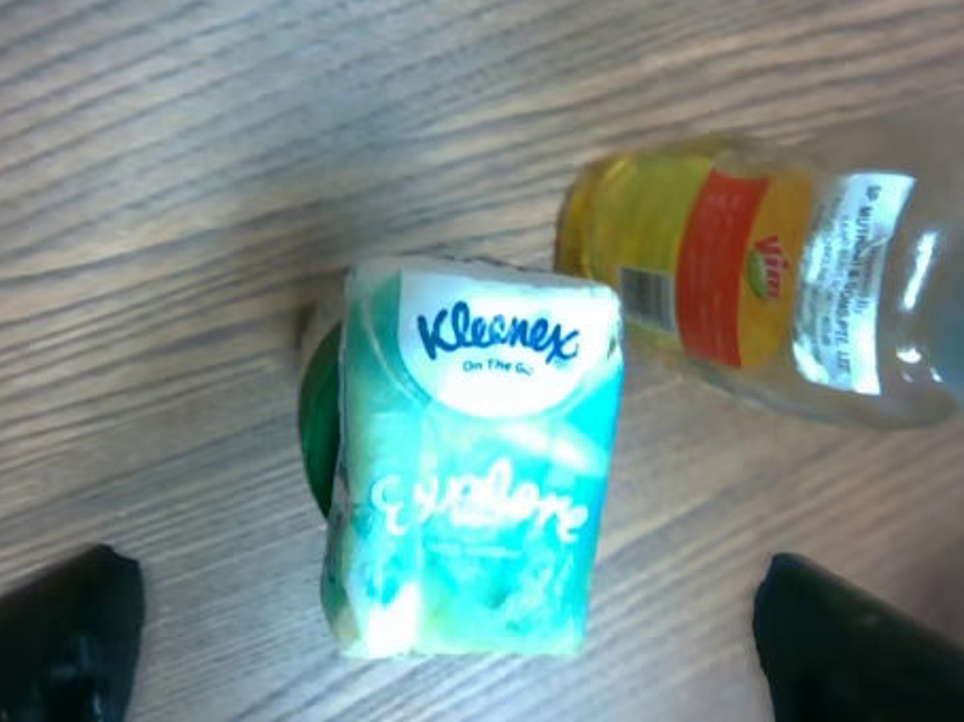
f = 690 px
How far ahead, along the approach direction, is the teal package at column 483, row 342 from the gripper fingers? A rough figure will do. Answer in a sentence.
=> Along the gripper's pointing direction, the teal package at column 483, row 342 lies ahead of the fingertips by 4 cm.
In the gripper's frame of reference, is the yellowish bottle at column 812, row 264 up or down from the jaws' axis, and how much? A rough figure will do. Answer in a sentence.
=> The TCP, moving up or down in the tool frame to center on the yellowish bottle at column 812, row 264, needs to go 3 cm up.
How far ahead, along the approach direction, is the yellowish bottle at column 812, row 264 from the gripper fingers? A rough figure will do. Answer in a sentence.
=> Along the gripper's pointing direction, the yellowish bottle at column 812, row 264 lies ahead of the fingertips by 4 cm.
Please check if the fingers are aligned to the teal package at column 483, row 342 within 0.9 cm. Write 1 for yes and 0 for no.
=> 0
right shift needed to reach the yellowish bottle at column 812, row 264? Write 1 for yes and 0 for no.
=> 1
